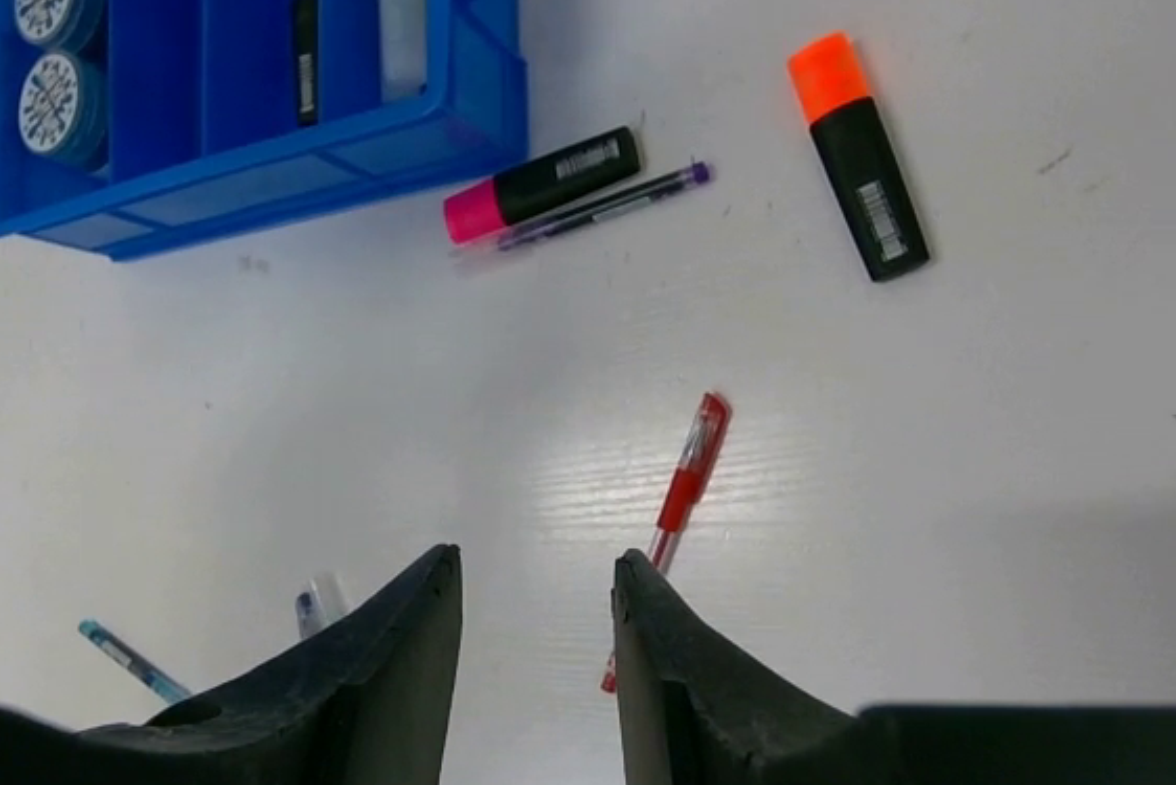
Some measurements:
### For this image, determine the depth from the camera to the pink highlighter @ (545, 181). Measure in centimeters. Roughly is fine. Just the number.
40

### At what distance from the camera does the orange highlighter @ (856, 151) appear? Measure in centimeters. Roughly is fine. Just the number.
34

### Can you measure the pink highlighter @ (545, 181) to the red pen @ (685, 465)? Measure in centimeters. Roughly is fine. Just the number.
16

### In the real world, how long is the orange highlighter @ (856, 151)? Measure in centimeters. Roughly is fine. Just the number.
11

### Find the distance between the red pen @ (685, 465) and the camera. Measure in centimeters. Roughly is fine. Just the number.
37

